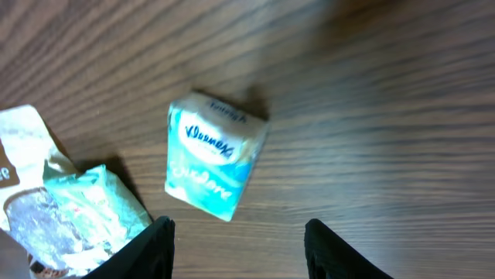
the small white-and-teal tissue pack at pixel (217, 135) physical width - 2 inches
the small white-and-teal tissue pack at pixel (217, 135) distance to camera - 5 inches
